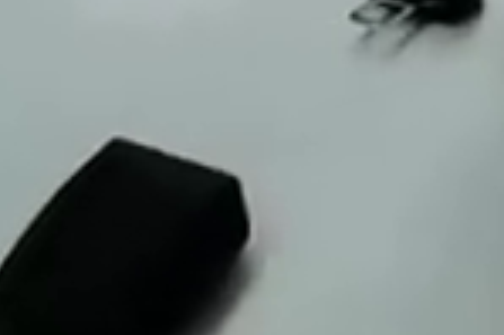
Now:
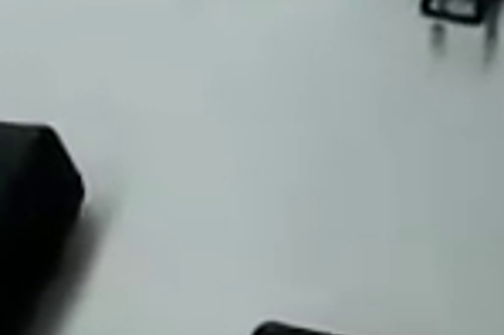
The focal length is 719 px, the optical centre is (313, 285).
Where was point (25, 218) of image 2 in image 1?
[194, 245]
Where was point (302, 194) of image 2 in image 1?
[431, 279]
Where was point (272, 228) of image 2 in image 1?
[401, 301]
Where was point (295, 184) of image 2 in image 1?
[427, 269]
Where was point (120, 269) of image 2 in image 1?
[266, 305]
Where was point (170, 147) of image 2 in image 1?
[327, 215]
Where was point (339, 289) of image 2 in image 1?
out of view
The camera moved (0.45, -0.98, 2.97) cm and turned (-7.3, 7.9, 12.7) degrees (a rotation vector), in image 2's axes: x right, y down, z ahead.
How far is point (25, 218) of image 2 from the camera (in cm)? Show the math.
Match in image 1: (194, 245)
Lens distortion: too large to triangulate
Depth: about 15.3 cm
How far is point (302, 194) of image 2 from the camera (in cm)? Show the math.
Match in image 1: (431, 279)
Lens distortion: small
Corrected for the turn = (431, 279) rotated by (7.3, -7.9, -12.7) degrees = (318, 173)
Parallax in y = 173 - 194 = -21 px
Pixels from centre = 173 - 285 = -112 px
Depth = (focal length * move down - pixels from centre * move ahead) / parallax = (719 * (-0.98) - (-112) * 2.97) / (-21) = (-704.62 - (-332.64)) / (-21) = -371.98 / (-21) = 17.7 cm
